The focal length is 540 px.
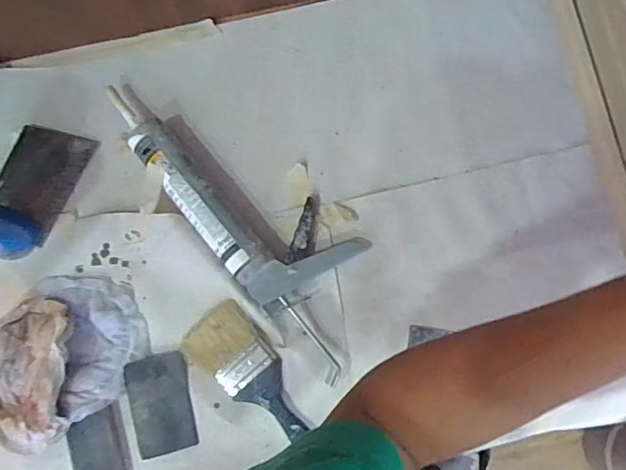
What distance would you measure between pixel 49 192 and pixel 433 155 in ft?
1.70

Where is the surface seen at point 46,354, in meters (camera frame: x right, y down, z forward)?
(-0.332, 0.150, 0.675)

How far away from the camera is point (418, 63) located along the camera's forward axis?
72.8cm

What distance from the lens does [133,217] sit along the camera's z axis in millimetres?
711

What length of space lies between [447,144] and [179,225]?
367mm

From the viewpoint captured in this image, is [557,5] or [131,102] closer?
[557,5]

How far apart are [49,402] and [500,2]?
0.80 meters

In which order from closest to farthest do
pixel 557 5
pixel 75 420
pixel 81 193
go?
pixel 557 5 < pixel 75 420 < pixel 81 193

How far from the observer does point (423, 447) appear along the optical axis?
0.37m

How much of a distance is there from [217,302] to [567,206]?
46.6 cm

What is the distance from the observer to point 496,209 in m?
0.70

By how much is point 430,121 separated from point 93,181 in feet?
1.55

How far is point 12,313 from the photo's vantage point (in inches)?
27.93

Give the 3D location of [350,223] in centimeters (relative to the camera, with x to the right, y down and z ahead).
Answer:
(4.9, -1.5, 70.7)

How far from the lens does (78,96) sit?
2.436 ft

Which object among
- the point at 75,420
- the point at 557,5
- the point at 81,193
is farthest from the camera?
the point at 81,193

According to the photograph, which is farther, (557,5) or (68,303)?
(68,303)

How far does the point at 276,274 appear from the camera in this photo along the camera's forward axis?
66.5 cm

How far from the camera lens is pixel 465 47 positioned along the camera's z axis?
2.431 feet

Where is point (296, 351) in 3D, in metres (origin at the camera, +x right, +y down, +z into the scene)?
(-0.021, 0.145, 0.678)

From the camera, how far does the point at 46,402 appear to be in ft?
2.19

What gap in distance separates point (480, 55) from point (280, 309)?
43.8 cm
